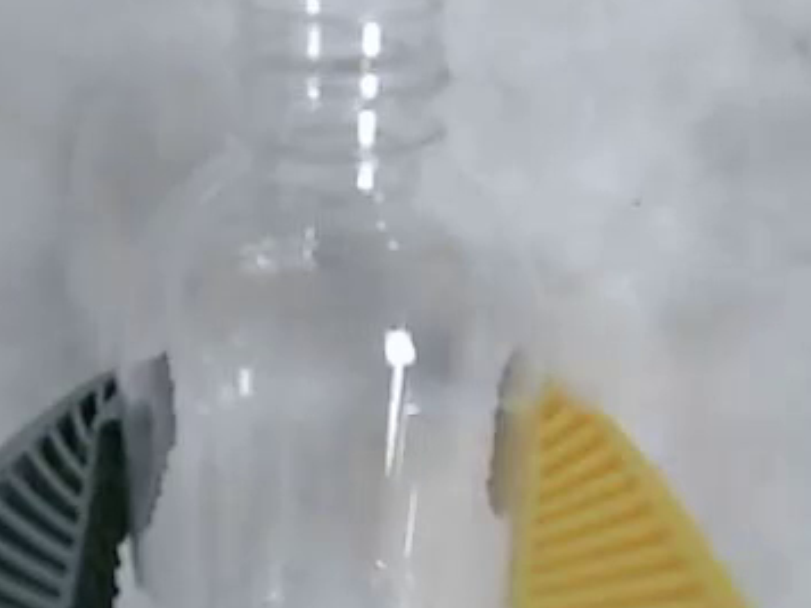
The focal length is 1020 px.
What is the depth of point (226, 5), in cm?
11.5
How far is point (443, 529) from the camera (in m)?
0.138
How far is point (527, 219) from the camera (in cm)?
12.6
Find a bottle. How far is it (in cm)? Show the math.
Position in the image: (338, 317)
Edge pixels: (171, 380), (500, 380)
Size in pixels = 500 - 171 = 329 px
Real size ≈ 4.3 cm
Depth = focal length × real size / size in pixels = 1020 × 4.3 / 329 = 13.3 cm
